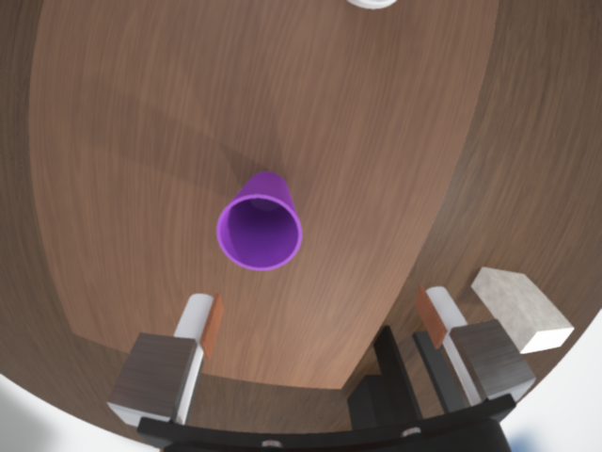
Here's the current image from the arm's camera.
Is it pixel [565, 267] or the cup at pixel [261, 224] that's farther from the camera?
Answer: pixel [565, 267]
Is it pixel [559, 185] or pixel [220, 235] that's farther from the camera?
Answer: pixel [559, 185]
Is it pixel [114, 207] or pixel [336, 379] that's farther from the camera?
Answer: pixel [336, 379]
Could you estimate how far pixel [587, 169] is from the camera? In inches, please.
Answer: ~46.8 inches
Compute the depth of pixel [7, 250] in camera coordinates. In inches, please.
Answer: ~49.7 inches
